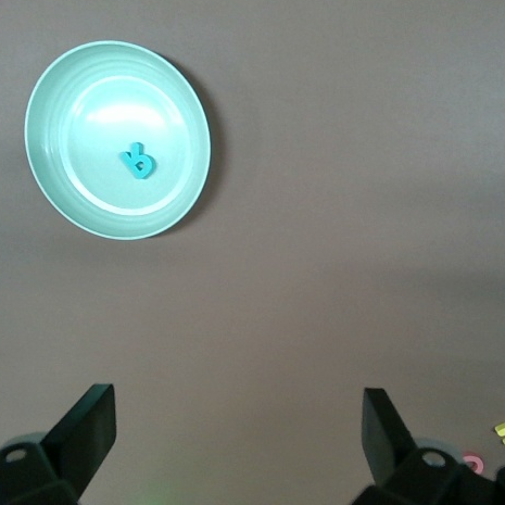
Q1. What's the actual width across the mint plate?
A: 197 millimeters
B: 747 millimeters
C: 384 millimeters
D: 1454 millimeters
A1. A: 197 millimeters

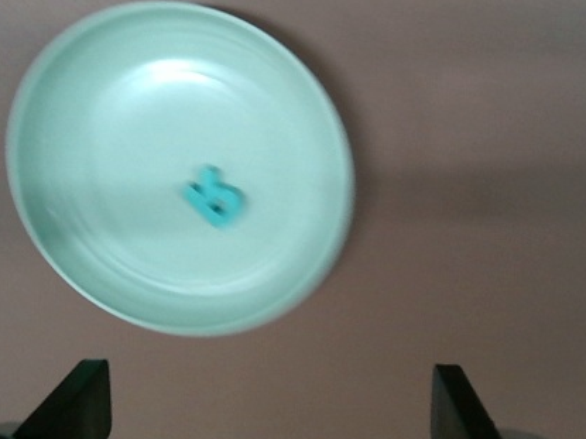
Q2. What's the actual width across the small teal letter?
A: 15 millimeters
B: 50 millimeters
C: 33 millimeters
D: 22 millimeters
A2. C: 33 millimeters

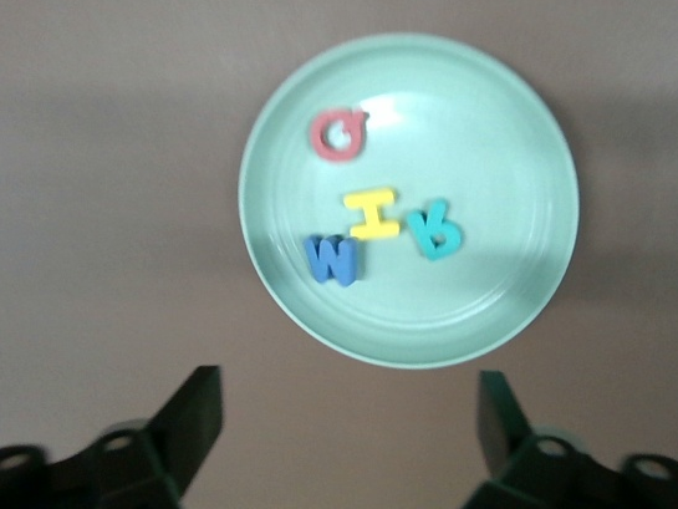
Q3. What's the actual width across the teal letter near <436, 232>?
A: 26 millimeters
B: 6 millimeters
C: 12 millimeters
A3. A: 26 millimeters

